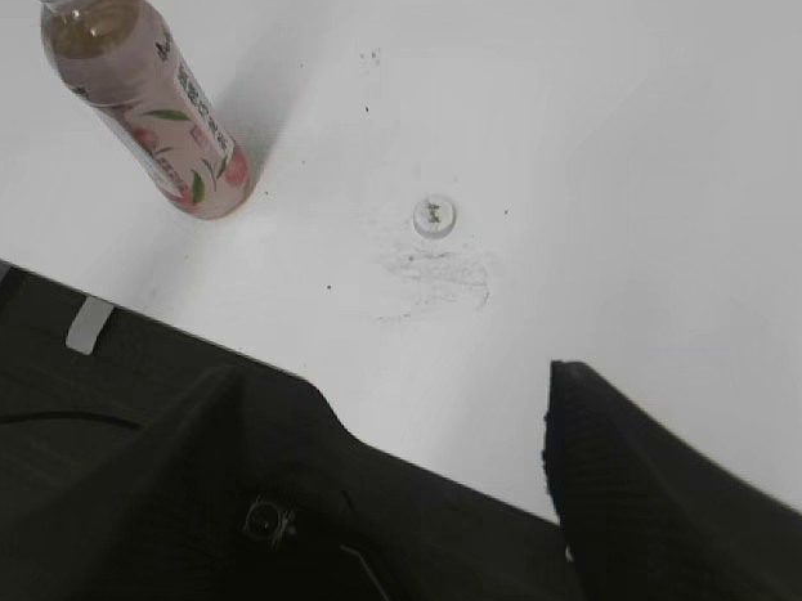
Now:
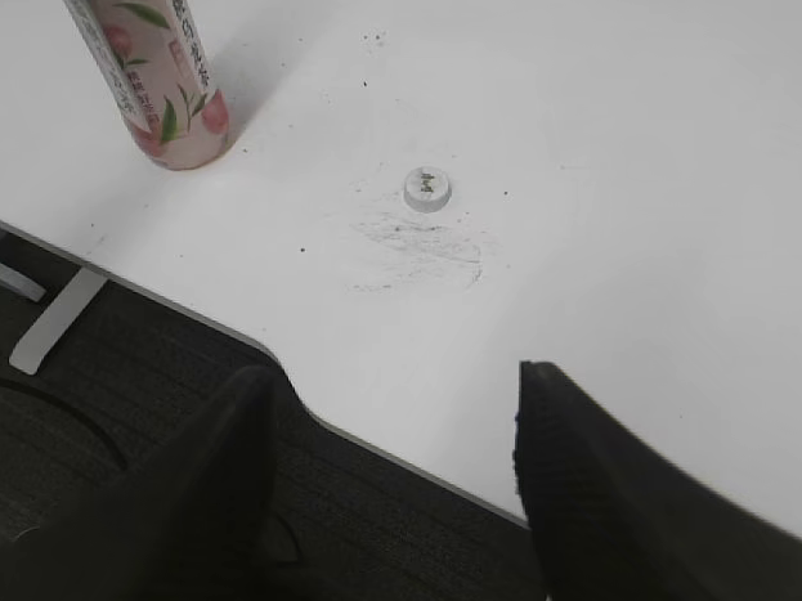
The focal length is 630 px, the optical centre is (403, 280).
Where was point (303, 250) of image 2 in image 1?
[329, 287]
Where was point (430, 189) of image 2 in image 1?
[437, 220]
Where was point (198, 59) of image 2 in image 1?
[215, 129]
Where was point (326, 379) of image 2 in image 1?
[363, 405]
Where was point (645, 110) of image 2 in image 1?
[634, 111]
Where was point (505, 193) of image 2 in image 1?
[506, 213]
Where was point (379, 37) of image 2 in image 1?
[375, 55]
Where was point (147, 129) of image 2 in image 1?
[179, 195]
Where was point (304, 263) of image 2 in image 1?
[332, 299]
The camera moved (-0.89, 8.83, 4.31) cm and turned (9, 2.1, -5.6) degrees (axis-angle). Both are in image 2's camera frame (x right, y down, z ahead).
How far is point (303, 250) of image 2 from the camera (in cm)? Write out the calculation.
Same point in image 1: (329, 287)
Lens distortion: small
With the camera's turn undone = (329, 287) rotated by (-9, -2.1, 5.6) degrees = (299, 379)
Parallax in y = 379 - 250 = 129 px
Pixels from centre = 379 - 280 = 99 px
Depth = (focal length * move down - pixels from centre * move ahead) / parallax = (630 * 8.83 - 99 * 4.31) / 129 = (5562.9 - 426.69) / 129 = 5136.21 / 129 = 39.8 cm
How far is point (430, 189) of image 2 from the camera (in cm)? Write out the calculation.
Same point in image 1: (437, 220)
Lens distortion: small
With the camera's turn undone = (437, 220) rotated by (-9, -2.1, 5.6) degrees = (415, 322)
Parallax in y = 322 - 189 = 133 px
Pixels from centre = 322 - 280 = 42 px
Depth = (focal length * move down - pixels from centre * move ahead) / parallax = (630 * 8.83 - 42 * 4.31) / 133 = (5562.9 - 181.02) / 133 = 5381.88 / 133 = 40.5 cm
